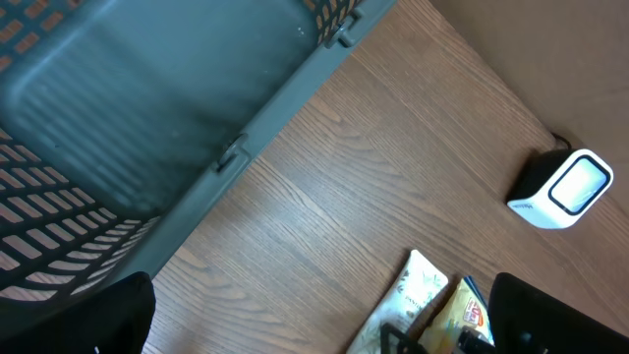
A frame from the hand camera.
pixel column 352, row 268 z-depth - 481 mm.
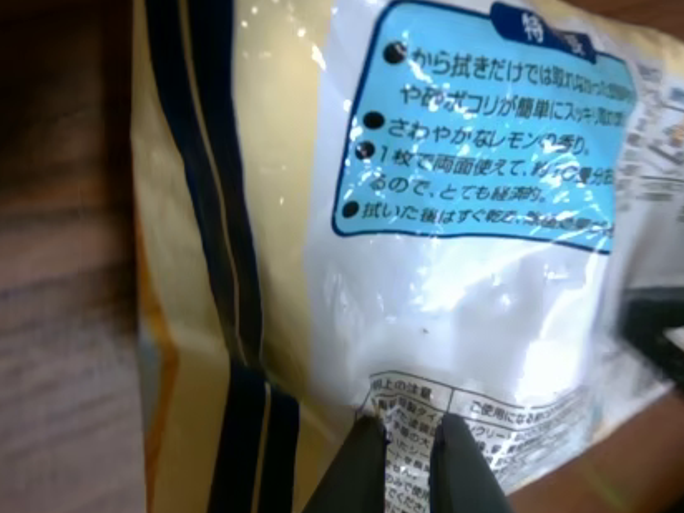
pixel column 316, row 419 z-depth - 108 mm.
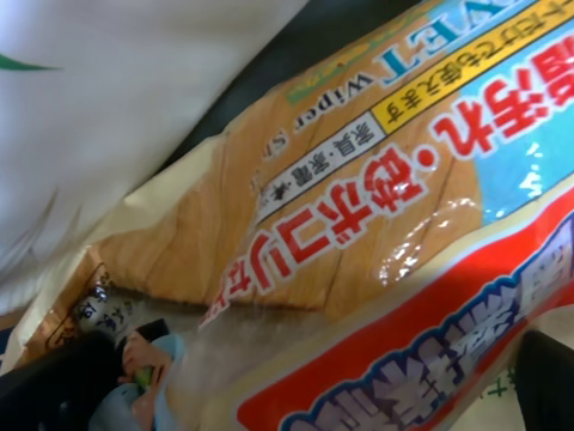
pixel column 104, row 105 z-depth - 74 mm.
